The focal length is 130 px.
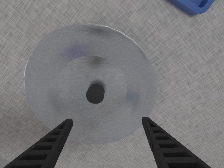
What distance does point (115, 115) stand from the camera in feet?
0.777

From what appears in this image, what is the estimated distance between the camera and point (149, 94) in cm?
20.4

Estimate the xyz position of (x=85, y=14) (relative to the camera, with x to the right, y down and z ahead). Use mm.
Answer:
(-37, -97, 181)

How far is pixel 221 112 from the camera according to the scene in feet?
0.782

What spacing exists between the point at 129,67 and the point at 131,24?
0.202ft

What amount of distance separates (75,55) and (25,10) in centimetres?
8.9

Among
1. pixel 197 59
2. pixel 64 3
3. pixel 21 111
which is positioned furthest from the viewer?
pixel 21 111

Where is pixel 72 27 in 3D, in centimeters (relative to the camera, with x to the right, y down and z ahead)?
(-5.0, -7.2, 16.7)

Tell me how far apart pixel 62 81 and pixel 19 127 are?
0.472 ft

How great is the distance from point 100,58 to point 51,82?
8.9 centimetres

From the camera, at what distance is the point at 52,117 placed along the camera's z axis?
0.748ft

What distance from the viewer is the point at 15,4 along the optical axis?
0.178 metres

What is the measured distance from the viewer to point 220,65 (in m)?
0.205

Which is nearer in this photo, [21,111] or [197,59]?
[197,59]

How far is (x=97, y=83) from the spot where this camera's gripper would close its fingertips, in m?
0.104

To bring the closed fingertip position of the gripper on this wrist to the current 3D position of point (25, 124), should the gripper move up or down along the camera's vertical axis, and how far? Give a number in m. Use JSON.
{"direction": "down", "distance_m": 0.045}

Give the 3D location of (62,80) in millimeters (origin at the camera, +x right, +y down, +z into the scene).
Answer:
(-82, -5, 214)

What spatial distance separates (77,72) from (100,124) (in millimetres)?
105

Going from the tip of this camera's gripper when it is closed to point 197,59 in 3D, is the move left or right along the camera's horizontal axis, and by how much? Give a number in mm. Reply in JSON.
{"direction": "right", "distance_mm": 137}

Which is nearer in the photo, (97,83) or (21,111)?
(97,83)

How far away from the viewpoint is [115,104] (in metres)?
0.230

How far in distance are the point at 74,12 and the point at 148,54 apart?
0.122 metres

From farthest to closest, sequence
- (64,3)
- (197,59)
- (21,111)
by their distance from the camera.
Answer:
(21,111) → (197,59) → (64,3)

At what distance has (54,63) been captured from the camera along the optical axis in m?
0.198

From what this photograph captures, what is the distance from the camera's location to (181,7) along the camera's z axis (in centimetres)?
17.1

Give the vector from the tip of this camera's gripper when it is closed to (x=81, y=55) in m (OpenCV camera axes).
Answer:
(-0.042, -0.078, 0.078)

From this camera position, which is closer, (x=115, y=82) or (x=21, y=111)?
(x=115, y=82)
